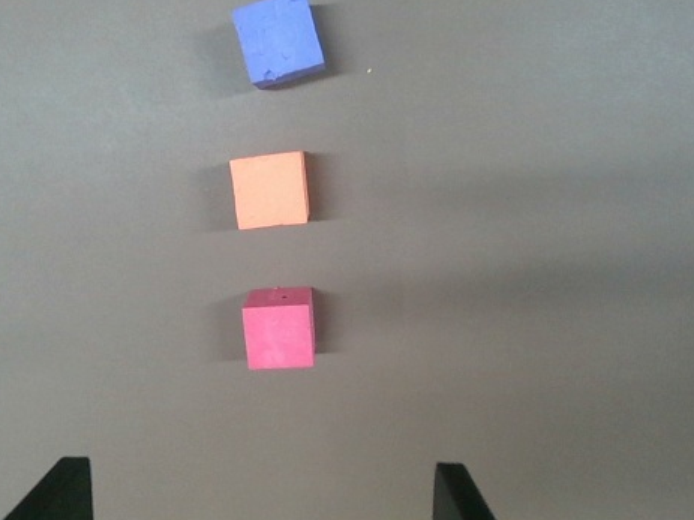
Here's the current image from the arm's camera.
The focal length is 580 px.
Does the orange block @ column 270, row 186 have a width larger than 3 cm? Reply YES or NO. YES
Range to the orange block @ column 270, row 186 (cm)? 48.5 cm
